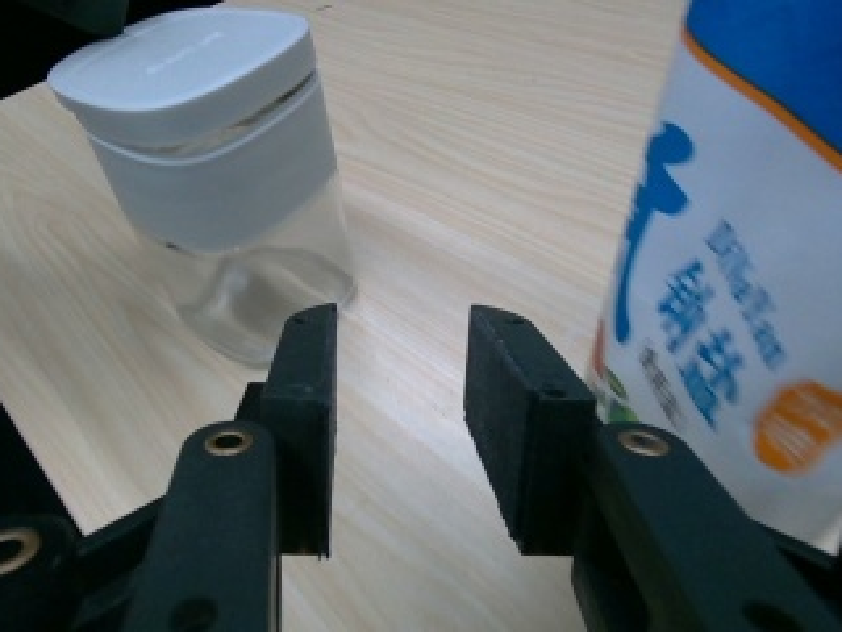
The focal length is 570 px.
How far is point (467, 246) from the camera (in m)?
0.280
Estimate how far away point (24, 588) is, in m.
0.054
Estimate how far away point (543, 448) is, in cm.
7.6
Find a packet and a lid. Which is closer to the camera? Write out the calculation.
Packet: at (751, 356), depth ≈ 9.0 cm
Lid: at (167, 82), depth ≈ 17.2 cm
Compare the depths: 9.0 < 17.2
Closer to the camera: packet
